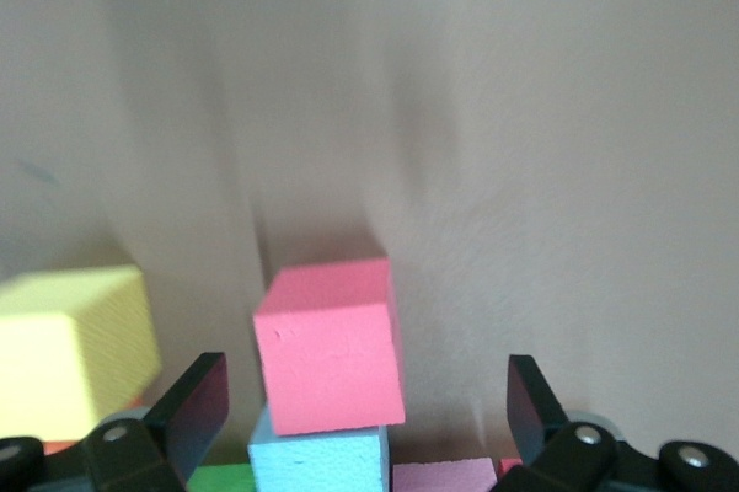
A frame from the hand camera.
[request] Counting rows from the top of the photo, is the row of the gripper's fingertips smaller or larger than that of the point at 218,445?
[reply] The row number is smaller for the gripper's fingertips.
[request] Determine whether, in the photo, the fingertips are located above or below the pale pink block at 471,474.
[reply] The fingertips appear above the pale pink block at 471,474 in the photo.
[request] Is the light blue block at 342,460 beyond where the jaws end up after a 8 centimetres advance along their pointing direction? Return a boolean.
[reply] False
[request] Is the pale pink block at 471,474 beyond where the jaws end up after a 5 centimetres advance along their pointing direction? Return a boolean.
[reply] True
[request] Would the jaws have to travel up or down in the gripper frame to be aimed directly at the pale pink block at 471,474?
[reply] In the gripper's own frame, pointing straight at the pale pink block at 471,474 requires the gripper to move down.
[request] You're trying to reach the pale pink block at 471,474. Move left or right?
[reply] Right, that's it.
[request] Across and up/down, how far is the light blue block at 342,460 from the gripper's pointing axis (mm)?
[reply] Aligning the claw with the light blue block at 342,460 in the gripper frame takes 15 millimetres left and 61 millimetres down.
